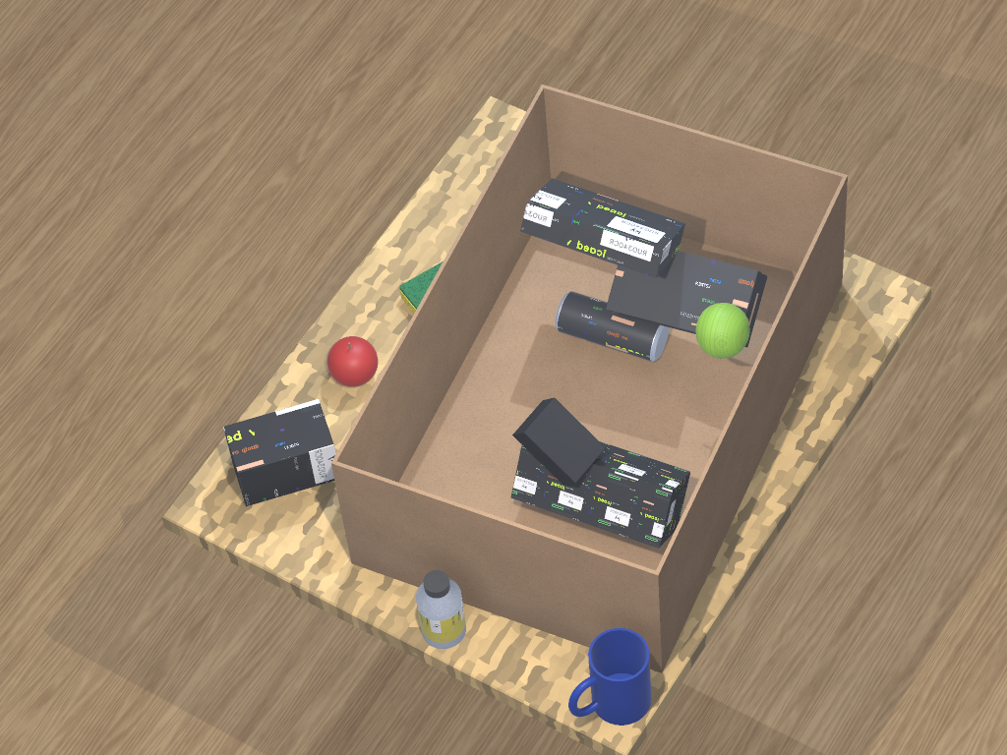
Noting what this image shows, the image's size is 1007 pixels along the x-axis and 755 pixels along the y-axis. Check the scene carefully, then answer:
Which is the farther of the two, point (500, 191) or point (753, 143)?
point (753, 143)

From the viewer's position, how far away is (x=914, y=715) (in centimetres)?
443.3

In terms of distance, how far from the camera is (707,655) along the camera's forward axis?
177.70 inches

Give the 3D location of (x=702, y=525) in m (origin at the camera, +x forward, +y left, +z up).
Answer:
(3.389, -0.228, -0.169)

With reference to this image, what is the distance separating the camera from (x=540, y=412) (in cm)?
345.7

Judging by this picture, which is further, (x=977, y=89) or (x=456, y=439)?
(x=977, y=89)

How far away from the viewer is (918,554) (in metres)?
4.591

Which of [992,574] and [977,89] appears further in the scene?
[977,89]

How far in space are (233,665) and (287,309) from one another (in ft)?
2.219

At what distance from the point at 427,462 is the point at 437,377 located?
105mm

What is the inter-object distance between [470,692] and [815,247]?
1.254 metres

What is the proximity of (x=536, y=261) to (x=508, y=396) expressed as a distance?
20.9 cm

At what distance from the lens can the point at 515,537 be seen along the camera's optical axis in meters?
3.318

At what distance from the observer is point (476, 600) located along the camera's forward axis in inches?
137.05

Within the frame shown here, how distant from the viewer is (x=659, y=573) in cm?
325.3

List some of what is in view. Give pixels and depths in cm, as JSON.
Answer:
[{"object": "bottle", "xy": [441, 610], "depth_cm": 340.2}]

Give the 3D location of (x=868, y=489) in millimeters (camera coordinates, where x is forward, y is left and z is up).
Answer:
(4665, -575, -176)

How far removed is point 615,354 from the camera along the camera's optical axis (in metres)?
3.688
